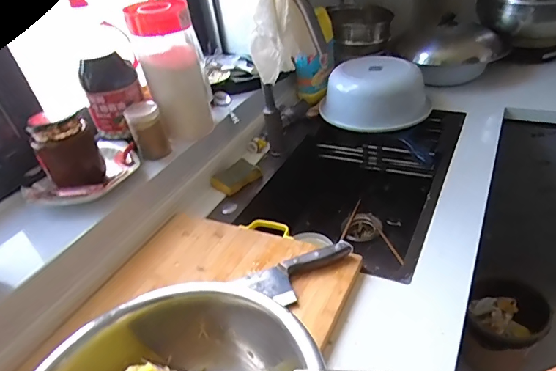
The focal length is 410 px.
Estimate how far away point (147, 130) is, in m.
0.81
